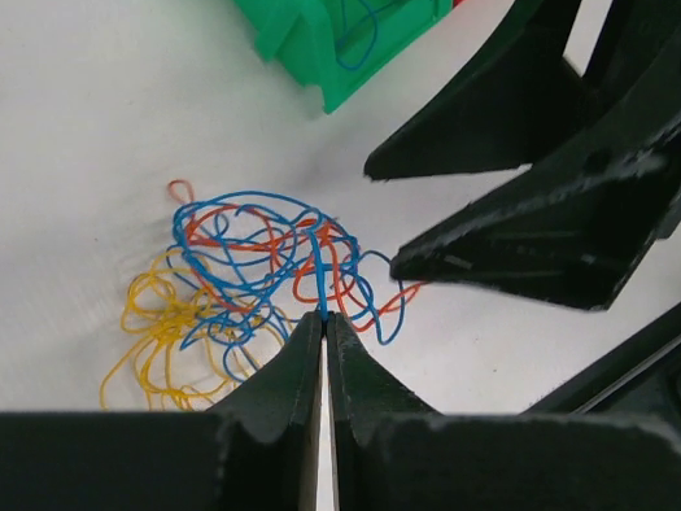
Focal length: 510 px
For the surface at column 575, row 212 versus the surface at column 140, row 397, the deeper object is the surface at column 140, row 397.
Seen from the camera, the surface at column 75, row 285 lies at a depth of 28 cm.
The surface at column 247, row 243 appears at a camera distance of 32 cm.
